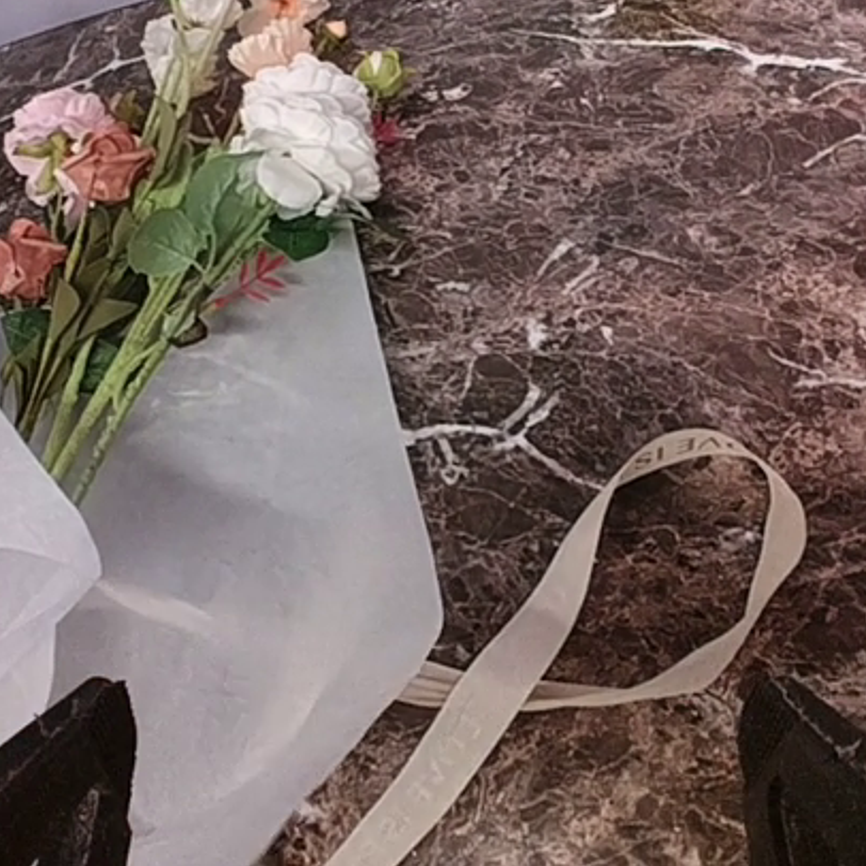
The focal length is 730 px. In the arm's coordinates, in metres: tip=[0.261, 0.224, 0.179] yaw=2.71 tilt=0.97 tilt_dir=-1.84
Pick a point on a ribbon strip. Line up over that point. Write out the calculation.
Ribbon strip: at (480, 700)
Going straight down, the gripper lands at: (550, 725)
Offset right in the picture ≈ -0.023 m
Offset up in the picture ≈ 0.010 m
Picture right, in the arm's axes = (cos(yaw), sin(yaw)) = (cos(2.71), sin(2.71)) = (-0.908, 0.418)
Picture up, in the arm's axes = (-sin(yaw), cos(yaw)) = (-0.418, -0.908)
Move = offset right × picture right + offset up × picture up = -0.023 × (-0.908, 0.418) + 0.010 × (-0.418, -0.908) = (0.017, -0.019) m
Goal = tip + move = (0.261, 0.224) + (0.017, -0.019) = (0.278, 0.205) m
Length of the move = √(0.017² + (-0.019)²) = 0.025 m
Already lined up (within 0.02 m)? 0.025 ≥ 0.02, so no
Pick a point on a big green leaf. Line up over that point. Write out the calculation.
Big green leaf: at (163, 250)
Going straight down, the gripper lands at: (550, 725)
Offset right in the picture ≈ -0.153 m
Offset up in the picture ≈ 0.193 m
Picture right, in the arm's axes = (cos(yaw), sin(yaw)) = (cos(2.71), sin(2.71)) = (-0.908, 0.418)
Picture up, in the arm's axes = (-sin(yaw), cos(yaw)) = (-0.418, -0.908)
Move = offset right × picture right + offset up × picture up = -0.153 × (-0.908, 0.418) + 0.193 × (-0.418, -0.908) = (0.058, -0.239) m
Goal = tip + move = (0.261, 0.224) + (0.058, -0.239) = (0.319, -0.015) m
Length of the move = √(0.058² + (-0.239)²) = 0.246 m
Already lined up (within 0.02 m)? 0.246 ≥ 0.02, so no
